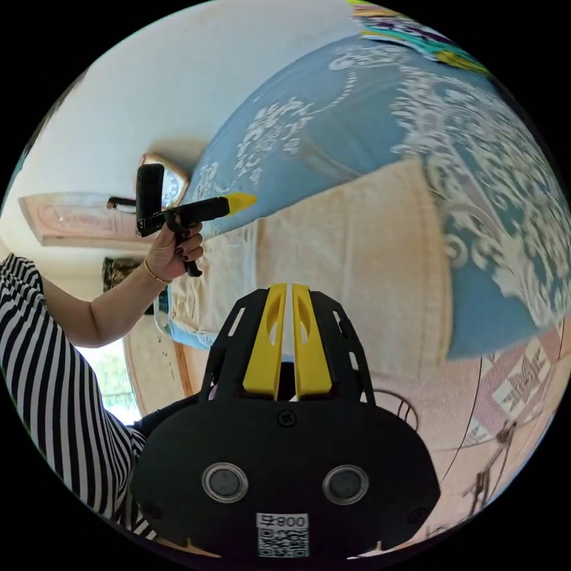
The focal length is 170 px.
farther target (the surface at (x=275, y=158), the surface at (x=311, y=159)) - the surface at (x=275, y=158)
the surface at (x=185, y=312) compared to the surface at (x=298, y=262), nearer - the surface at (x=298, y=262)
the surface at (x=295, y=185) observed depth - 8.5 inches
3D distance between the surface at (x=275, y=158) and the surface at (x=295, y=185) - 4.0 inches
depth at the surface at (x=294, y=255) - 8.4 inches
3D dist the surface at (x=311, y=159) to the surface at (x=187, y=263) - 9.7 inches
